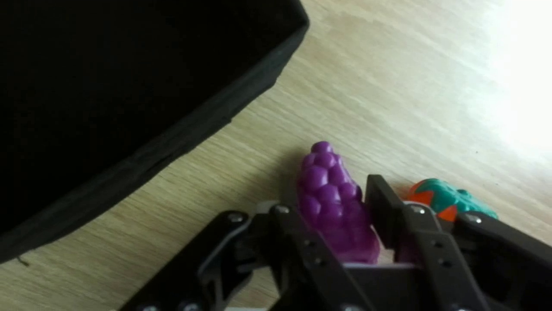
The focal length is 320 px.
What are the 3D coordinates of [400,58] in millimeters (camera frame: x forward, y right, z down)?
(197, 77, -61)

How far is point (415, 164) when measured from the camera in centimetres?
19.6

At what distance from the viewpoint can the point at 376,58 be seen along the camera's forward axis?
194 millimetres

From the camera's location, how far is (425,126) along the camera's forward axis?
0.20 meters

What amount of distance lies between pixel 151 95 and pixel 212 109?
0.07m

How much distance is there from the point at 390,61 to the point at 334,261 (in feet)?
0.49

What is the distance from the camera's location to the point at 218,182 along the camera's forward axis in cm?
17.4

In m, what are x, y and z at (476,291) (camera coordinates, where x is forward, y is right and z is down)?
(0.076, 0.048, 0.032)

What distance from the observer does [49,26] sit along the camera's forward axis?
0.16m

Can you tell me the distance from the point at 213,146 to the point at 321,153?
6.0 cm

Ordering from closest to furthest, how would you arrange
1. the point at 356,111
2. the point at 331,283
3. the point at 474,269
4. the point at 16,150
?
the point at 331,283
the point at 474,269
the point at 16,150
the point at 356,111

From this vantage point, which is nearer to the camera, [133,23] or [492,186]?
[133,23]

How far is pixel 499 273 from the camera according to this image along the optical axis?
4.63 inches

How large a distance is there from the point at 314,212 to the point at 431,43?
0.14 m

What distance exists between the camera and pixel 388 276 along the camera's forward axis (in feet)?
0.30

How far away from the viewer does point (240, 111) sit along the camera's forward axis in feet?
0.58

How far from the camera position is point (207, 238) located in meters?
0.11

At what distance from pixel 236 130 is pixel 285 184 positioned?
0.136 ft

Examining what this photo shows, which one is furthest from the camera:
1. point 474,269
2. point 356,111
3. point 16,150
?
point 356,111

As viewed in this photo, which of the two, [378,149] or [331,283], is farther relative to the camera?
[378,149]

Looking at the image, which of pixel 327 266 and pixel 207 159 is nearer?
pixel 327 266

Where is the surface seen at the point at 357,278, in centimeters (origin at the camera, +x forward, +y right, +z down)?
(9.1, 2.3, 3.5)

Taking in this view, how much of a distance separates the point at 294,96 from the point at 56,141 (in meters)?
0.12
